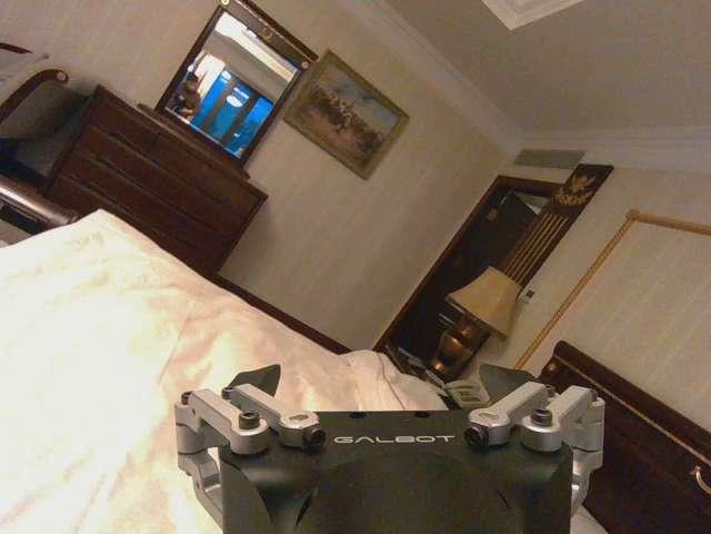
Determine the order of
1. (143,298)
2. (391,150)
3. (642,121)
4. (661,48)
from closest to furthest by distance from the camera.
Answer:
1. (143,298)
2. (661,48)
3. (642,121)
4. (391,150)

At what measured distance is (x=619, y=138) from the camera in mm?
2678

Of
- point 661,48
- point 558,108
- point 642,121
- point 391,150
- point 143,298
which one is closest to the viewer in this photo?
point 143,298

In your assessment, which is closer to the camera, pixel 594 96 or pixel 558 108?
pixel 594 96

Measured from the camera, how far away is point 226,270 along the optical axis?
11.053ft

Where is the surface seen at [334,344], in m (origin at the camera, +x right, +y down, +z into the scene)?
(-0.189, 0.620, 3.735)

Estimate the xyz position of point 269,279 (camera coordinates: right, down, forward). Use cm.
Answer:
(-69.6, 6.5, 347.5)

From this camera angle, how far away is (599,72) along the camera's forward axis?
7.610 ft

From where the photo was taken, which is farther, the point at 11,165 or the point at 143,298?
the point at 11,165

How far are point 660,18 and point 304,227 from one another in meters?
2.429

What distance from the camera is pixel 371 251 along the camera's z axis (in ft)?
11.859

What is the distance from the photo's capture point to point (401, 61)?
127.12 inches

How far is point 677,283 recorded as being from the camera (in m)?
1.926

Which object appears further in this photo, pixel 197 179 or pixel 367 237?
pixel 367 237

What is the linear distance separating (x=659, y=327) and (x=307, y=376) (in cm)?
156.8

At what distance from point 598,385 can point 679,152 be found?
1.337 metres

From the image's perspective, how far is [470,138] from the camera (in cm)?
353.6

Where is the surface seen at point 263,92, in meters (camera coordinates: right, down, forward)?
(-0.650, -1.243, 3.036)

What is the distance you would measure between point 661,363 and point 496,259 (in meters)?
1.569

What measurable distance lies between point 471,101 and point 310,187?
1440 mm

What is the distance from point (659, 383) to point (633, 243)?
0.781 meters

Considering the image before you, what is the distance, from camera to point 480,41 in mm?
2758

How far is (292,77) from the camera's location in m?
3.050
